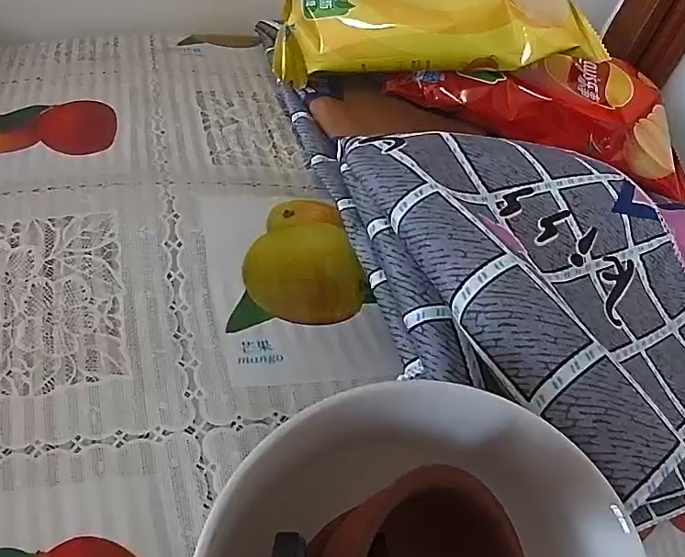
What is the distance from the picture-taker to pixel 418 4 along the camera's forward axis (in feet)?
0.971

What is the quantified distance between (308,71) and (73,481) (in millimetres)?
248

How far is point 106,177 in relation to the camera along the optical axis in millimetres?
248

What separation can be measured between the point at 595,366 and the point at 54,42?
1.225 ft

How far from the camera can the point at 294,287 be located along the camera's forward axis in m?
0.232

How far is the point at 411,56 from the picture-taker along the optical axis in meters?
0.301

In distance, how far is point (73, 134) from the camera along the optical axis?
0.264m

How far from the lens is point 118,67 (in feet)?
1.045

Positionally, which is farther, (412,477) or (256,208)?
(256,208)

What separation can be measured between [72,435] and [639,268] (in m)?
0.266

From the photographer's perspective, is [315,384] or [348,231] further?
[348,231]

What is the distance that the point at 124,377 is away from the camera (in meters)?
0.183

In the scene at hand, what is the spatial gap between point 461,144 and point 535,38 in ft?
0.307

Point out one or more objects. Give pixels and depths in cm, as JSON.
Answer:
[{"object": "white bowl", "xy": [575, 494], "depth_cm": 14.0}, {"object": "fruit-printed tablecloth", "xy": [33, 283], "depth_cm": 19.7}, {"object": "crisp bags", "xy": [429, 9], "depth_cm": 29.4}]

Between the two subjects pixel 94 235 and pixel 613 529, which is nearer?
pixel 613 529

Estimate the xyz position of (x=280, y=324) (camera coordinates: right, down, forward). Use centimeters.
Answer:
(-2.4, 1.8, 21.9)

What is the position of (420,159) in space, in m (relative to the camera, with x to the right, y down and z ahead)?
(0.032, -0.051, 0.232)

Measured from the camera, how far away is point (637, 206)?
0.890ft
